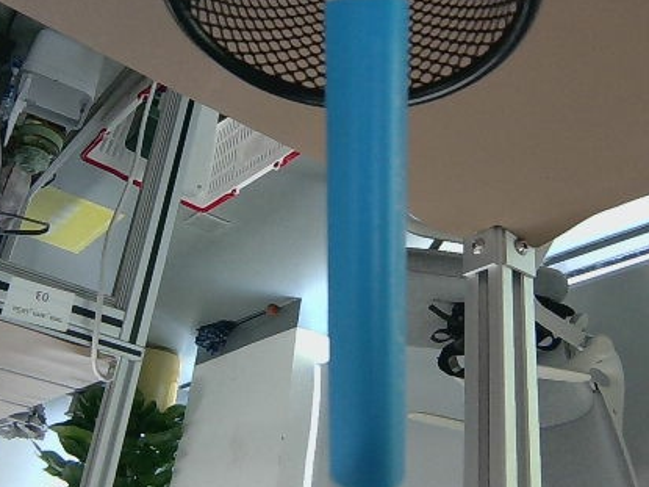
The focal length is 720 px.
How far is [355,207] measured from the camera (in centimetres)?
10.7

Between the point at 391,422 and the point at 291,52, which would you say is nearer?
the point at 391,422

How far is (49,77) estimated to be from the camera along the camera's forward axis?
1.408 m

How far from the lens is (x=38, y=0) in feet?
1.027

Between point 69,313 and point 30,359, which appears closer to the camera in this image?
point 69,313

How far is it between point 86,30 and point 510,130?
0.698 ft

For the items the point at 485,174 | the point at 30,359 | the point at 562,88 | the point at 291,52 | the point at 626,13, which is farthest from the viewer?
the point at 30,359

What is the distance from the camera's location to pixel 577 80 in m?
0.326

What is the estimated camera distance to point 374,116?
0.104 m

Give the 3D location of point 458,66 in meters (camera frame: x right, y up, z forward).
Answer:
(0.036, 0.047, 0.192)

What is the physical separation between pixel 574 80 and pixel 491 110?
42 mm

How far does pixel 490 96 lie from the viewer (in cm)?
34.3

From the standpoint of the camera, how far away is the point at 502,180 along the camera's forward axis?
0.406 metres

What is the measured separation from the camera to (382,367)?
113 mm

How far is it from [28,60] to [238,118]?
118.2cm

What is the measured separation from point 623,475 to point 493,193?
1280 millimetres

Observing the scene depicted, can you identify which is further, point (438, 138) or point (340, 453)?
point (438, 138)

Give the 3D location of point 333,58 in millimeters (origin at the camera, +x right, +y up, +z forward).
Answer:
(1, 27, 105)

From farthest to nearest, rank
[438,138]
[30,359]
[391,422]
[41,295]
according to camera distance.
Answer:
[30,359], [41,295], [438,138], [391,422]

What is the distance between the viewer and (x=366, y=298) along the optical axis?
0.362 ft

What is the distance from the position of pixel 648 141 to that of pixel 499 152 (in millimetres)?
72

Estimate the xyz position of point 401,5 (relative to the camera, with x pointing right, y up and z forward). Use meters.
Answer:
(0.011, 0.035, 0.104)

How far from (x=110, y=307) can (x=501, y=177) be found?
67.6 cm
